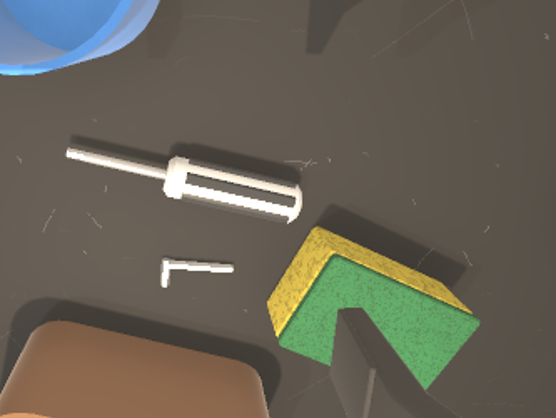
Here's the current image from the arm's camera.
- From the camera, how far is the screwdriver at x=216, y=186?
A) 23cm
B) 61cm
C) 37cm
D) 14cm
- A
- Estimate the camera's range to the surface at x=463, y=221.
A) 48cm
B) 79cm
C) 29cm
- C
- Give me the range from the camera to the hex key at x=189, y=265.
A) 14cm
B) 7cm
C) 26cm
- C
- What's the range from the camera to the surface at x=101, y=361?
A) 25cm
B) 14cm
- A
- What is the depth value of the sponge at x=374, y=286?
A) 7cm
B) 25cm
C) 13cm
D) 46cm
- B
